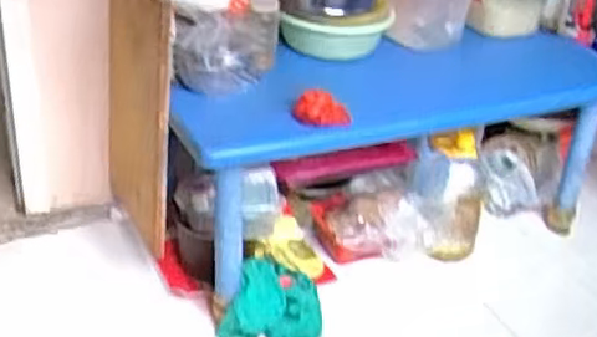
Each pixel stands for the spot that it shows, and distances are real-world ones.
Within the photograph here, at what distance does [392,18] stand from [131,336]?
0.938 meters

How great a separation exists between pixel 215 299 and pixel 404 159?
62.9 centimetres

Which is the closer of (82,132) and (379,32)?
(379,32)

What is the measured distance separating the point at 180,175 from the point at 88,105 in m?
0.372

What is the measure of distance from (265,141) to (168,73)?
0.270 m

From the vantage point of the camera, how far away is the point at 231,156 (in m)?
1.516

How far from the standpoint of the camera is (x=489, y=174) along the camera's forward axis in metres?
2.192

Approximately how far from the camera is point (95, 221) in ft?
6.790

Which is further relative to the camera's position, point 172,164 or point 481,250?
point 481,250

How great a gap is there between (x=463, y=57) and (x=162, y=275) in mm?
931

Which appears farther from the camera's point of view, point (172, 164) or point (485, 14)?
point (485, 14)

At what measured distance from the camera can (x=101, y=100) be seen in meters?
2.022

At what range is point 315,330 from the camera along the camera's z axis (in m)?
1.739

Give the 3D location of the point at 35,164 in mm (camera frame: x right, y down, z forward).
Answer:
(-679, -10, 2047)

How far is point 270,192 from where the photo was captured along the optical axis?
184.9 centimetres

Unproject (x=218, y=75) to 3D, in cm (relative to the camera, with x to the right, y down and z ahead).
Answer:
(-16.7, -19.4, 163.6)

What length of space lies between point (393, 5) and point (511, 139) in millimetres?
628

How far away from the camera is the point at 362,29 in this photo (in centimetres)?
181.1

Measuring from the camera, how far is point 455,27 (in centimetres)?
196.9

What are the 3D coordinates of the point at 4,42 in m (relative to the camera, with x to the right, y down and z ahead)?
(-0.735, -0.314, 1.976)

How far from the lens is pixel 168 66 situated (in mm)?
1640
